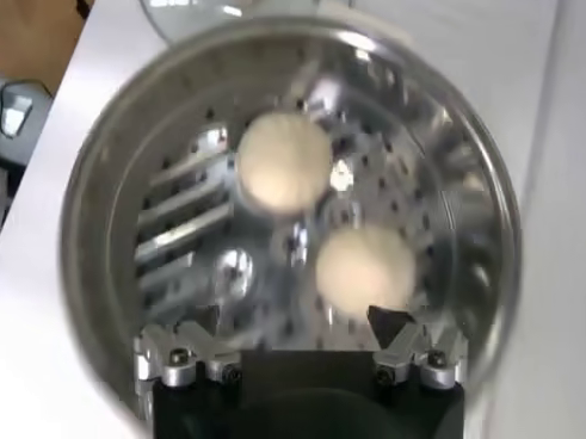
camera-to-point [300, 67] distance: 314 mm.
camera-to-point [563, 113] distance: 535 mm.
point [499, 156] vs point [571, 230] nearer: Point [499, 156].
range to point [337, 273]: 287 mm.
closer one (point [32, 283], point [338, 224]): Point [338, 224].
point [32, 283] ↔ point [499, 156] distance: 466 mm.
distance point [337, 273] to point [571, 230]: 395 mm.
